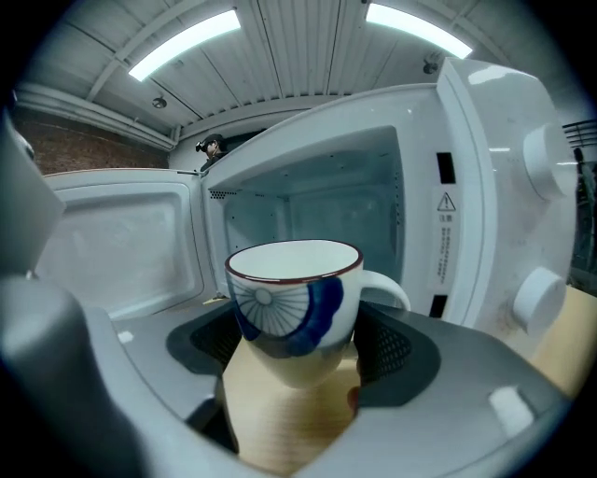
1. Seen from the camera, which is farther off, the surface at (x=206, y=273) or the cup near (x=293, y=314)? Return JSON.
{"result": "surface at (x=206, y=273)"}
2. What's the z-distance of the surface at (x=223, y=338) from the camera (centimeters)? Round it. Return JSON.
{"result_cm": 8}
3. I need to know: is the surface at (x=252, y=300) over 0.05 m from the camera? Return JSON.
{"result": true}
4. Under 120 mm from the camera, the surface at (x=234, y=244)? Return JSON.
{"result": false}
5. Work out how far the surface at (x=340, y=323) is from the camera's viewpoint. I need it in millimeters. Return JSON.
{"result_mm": 76}
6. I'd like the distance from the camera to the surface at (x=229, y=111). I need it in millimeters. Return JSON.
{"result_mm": 1861}
